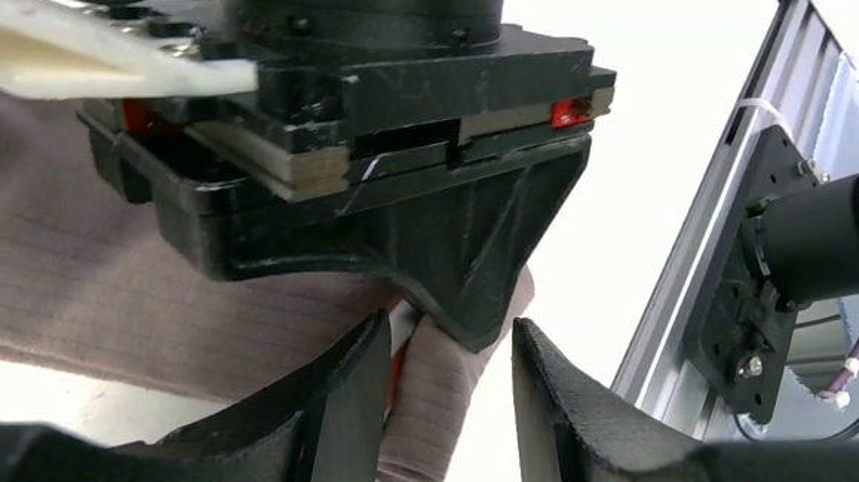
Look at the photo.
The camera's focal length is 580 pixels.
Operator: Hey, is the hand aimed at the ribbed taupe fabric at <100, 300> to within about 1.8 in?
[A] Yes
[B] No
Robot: [B] No
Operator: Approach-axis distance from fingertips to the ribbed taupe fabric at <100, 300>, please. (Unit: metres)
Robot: 0.008 m
